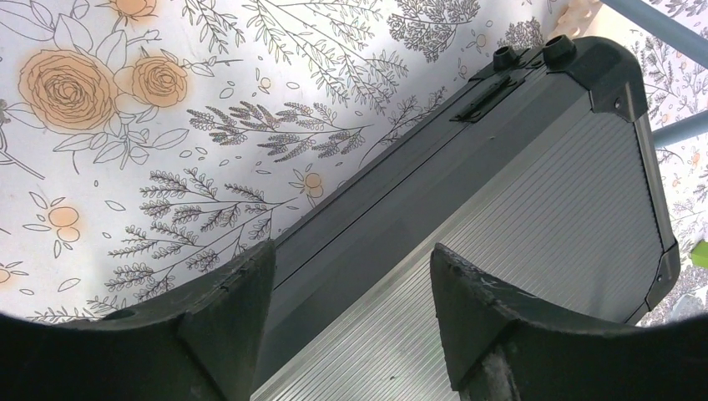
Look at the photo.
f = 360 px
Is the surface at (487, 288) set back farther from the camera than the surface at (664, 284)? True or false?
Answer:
False.
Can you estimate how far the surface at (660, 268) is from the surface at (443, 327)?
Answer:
Approximately 22.9 cm.
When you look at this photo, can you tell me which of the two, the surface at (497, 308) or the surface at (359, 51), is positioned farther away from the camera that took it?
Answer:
The surface at (359, 51).
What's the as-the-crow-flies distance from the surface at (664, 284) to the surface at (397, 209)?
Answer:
Approximately 23.1 cm.
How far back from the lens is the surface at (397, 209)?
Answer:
Approximately 17.8 cm.
